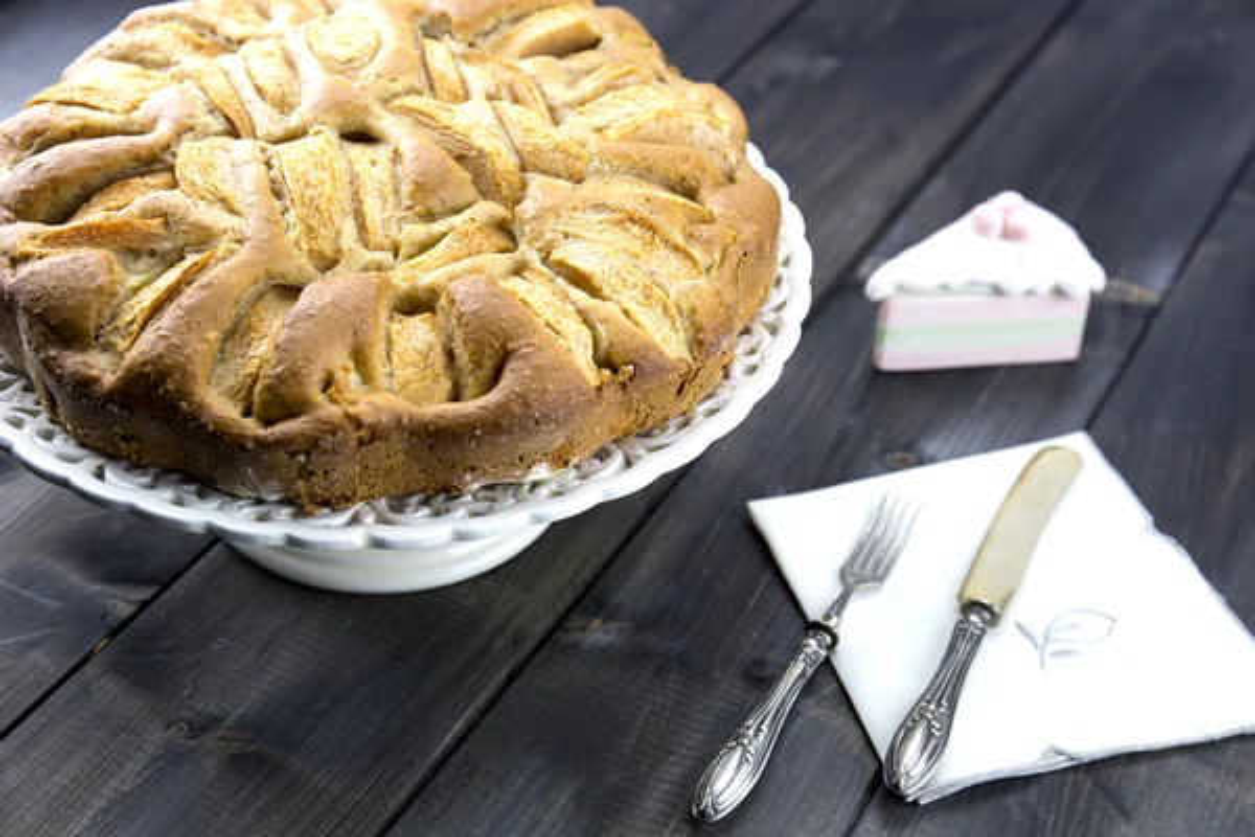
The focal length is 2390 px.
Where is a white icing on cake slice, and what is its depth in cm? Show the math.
Pixel: (994, 256)
Edges: (869, 279), (1088, 250)
Size in the image = √((1088 - 869)² + (279 - 250)²) = 221 px
True size ≈ 8.1 cm
Distance = focal length × true size / size in the image = 2390 × 8.1 / 221 = 87.6 cm
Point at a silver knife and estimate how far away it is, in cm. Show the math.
Pixel: (982, 614)
Edges: (894, 789), (1057, 446)
Size in the image = √((1057 - 894)² + (789 - 446)²) = 380 px
True size ≈ 12.4 cm
Distance = focal length × true size / size in the image = 2390 × 12.4 / 380 = 78.0 cm
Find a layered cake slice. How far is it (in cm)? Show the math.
Pixel: (986, 291)
Edges: (879, 323), (1094, 260)
Size in the image = √((1094 - 879)² + (323 - 260)²) = 224 px
True size ≈ 8.3 cm
Distance = focal length × true size / size in the image = 2390 × 8.3 / 224 = 88.6 cm
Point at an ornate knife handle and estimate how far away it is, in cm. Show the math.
Pixel: (936, 708)
Edges: (896, 792), (984, 605)
Size in the image = √((984 - 896)² + (792 - 605)²) = 207 px
True size ≈ 6.4 cm
Distance = focal length × true size / size in the image = 2390 × 6.4 / 207 = 73.9 cm
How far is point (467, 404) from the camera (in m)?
0.715
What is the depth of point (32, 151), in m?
0.783
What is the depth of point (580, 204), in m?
0.769
